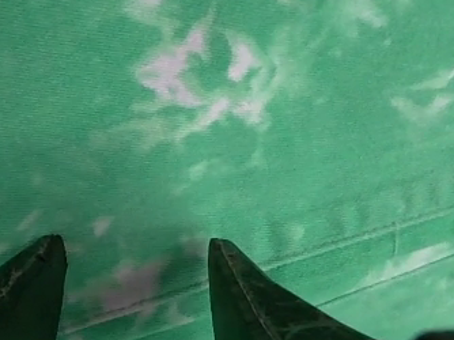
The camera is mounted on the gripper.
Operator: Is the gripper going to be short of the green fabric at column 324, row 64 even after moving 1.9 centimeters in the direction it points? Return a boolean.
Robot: True
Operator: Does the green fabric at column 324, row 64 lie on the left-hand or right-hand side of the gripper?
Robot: Right
